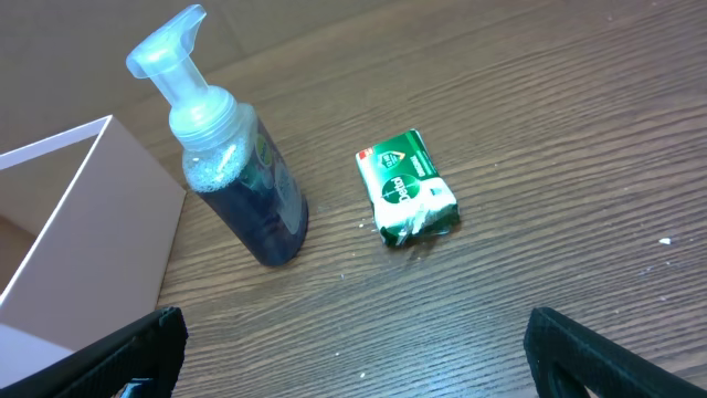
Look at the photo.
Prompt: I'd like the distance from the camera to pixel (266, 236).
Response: 24.9 centimetres.

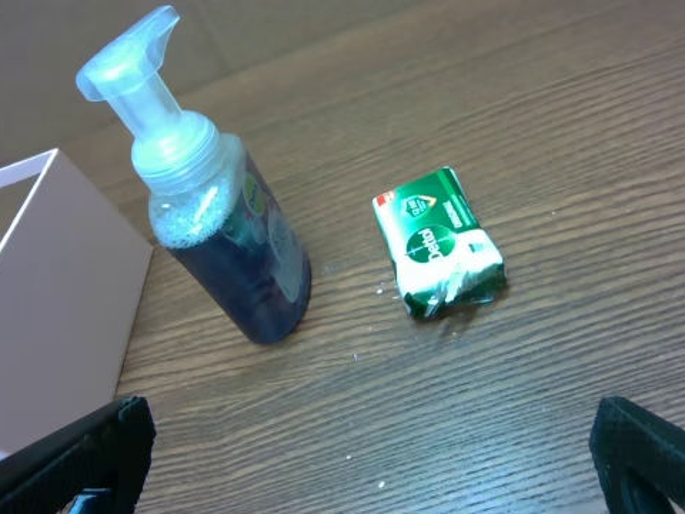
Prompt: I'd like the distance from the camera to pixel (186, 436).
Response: 26.0 centimetres.

